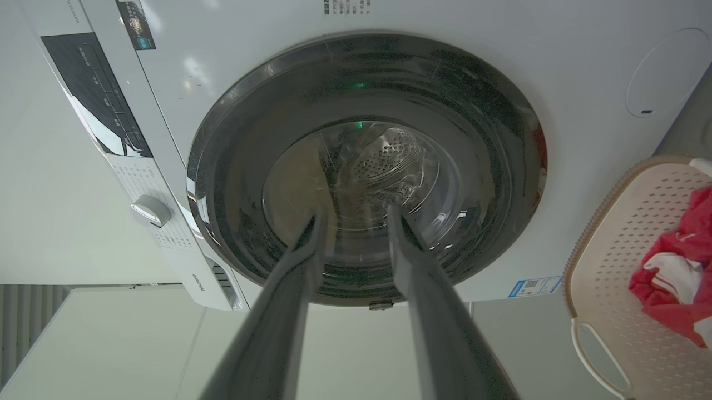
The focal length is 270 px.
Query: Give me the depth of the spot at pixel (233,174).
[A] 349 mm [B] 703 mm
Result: A
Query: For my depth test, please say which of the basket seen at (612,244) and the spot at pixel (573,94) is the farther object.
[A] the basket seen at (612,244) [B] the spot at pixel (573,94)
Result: A
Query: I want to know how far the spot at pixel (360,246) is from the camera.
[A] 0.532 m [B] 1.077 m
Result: A
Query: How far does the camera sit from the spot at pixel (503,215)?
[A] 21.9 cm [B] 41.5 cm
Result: B
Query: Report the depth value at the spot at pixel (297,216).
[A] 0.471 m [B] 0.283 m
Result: A
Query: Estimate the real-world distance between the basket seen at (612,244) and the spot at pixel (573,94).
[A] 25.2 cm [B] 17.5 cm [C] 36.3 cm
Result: A
